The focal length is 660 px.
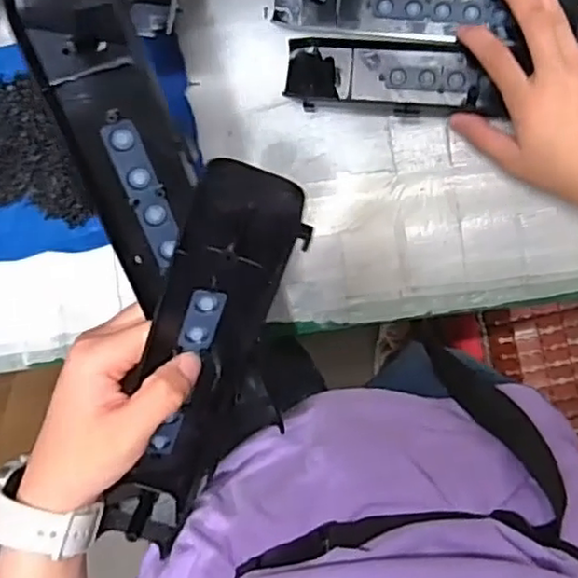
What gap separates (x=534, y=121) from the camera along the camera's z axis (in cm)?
41.4

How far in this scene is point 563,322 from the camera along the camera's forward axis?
77.4 cm

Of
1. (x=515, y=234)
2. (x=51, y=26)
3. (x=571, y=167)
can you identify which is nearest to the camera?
(x=51, y=26)

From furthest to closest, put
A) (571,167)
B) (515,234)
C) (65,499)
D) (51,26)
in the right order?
(515,234) → (571,167) → (65,499) → (51,26)

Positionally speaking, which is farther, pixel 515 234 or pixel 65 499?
pixel 515 234

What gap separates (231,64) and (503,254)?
0.26 m

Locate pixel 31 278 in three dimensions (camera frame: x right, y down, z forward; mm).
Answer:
(-200, -14, 543)

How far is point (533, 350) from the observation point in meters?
0.78

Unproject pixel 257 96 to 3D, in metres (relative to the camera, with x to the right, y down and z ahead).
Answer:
(-0.022, -0.151, 0.494)

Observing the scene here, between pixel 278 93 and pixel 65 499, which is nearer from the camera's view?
pixel 65 499

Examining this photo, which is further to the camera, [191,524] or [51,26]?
[191,524]

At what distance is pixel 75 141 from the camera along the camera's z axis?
32.7 centimetres

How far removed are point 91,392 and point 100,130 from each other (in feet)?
0.43

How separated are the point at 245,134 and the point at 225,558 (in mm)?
290

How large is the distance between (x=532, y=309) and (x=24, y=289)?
1.796 ft

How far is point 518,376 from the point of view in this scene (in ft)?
2.58

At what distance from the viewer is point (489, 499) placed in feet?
1.20

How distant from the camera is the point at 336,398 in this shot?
440mm

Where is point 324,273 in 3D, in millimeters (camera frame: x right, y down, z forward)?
(30, -16, 503)

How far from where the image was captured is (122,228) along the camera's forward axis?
352mm

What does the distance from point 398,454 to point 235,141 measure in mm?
263

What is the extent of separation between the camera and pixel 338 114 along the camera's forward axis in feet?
1.60

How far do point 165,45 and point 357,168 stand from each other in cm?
17.0
